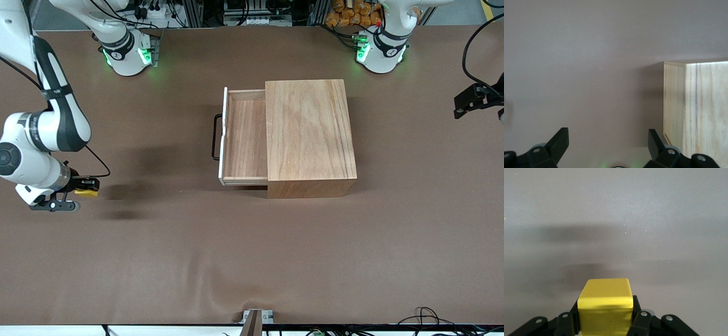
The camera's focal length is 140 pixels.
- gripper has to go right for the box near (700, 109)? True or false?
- true
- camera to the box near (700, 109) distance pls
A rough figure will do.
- 0.40 m
